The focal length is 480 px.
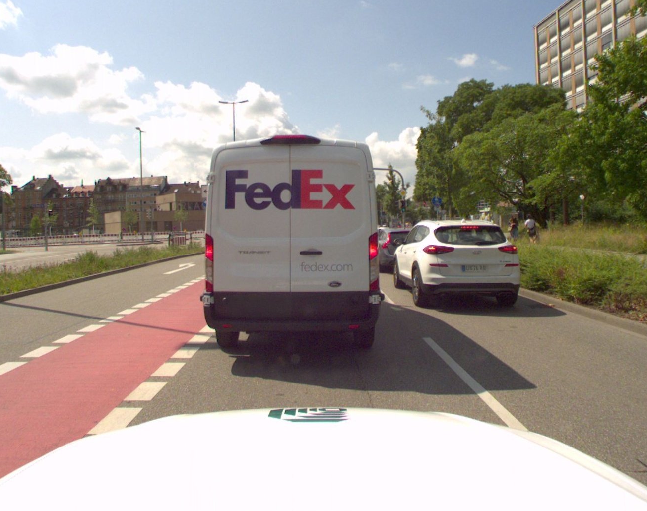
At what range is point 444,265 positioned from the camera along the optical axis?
28.6 ft

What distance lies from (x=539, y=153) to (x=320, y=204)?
33.0 m

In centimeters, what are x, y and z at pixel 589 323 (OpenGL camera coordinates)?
(404, -101, -767)

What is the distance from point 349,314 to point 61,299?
7.71 meters

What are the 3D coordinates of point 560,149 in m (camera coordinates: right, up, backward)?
(8.70, 3.93, -18.09)

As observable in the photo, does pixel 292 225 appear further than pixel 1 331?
No

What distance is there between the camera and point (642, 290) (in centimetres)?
794

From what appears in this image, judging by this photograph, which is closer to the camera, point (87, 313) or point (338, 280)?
point (338, 280)

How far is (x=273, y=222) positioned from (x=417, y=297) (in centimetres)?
470

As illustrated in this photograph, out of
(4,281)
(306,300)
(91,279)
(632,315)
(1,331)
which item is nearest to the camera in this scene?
(306,300)

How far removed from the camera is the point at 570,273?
922cm

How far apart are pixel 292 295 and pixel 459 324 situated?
3.61 metres

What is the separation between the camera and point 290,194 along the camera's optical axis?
5309 mm

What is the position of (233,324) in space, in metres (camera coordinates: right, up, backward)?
(-1.02, -0.74, -5.34)

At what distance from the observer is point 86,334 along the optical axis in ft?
22.8

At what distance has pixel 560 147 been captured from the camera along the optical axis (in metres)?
18.0

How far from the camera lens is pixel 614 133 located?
17060 mm

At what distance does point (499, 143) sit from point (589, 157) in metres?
12.5

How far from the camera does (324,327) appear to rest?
520 centimetres

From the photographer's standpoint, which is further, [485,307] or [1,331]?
[485,307]

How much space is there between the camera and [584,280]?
8.95 meters

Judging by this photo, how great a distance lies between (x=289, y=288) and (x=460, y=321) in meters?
3.68

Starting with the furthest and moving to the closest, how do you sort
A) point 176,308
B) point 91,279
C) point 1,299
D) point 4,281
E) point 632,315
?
point 91,279 → point 4,281 → point 1,299 → point 176,308 → point 632,315
